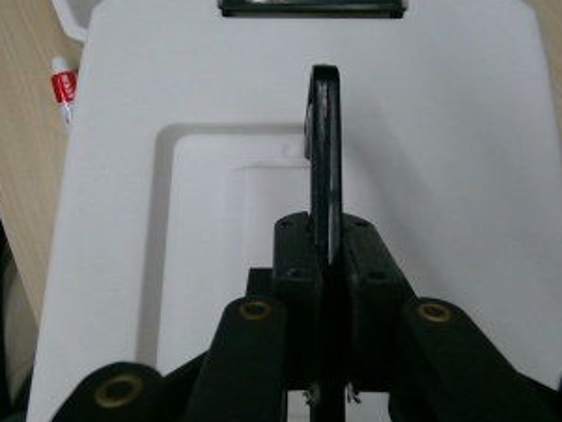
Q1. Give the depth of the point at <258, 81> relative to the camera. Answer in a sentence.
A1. It's about 13.0 cm away.

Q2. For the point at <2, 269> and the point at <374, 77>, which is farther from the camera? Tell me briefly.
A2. Probably the point at <2, 269>.

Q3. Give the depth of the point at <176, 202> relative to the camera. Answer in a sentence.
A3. It's about 12.5 cm away.

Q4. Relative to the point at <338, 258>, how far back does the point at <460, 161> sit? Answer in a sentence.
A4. The point at <460, 161> is 3.9 cm farther back.

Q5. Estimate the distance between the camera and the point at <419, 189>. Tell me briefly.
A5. Roughly 12.1 cm.

